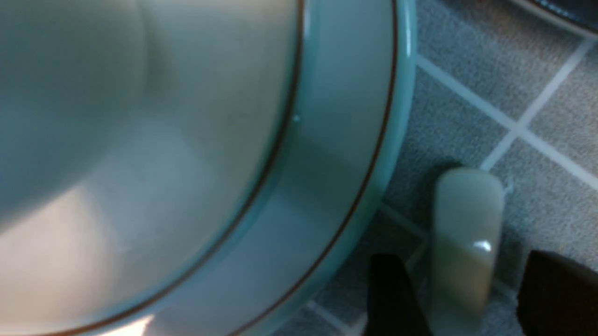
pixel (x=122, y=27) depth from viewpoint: 5 in
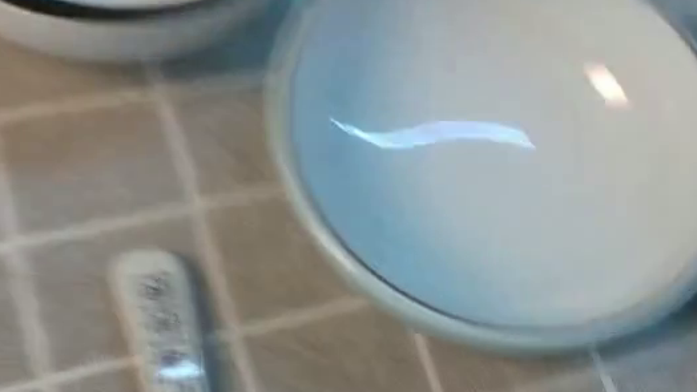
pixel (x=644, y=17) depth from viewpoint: 15 in
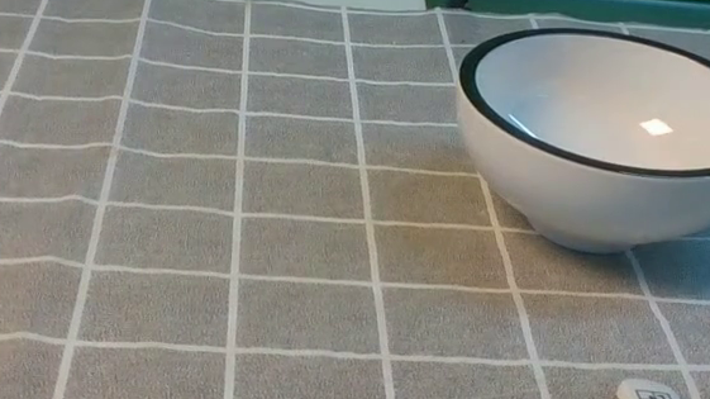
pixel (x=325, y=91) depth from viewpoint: 20 in
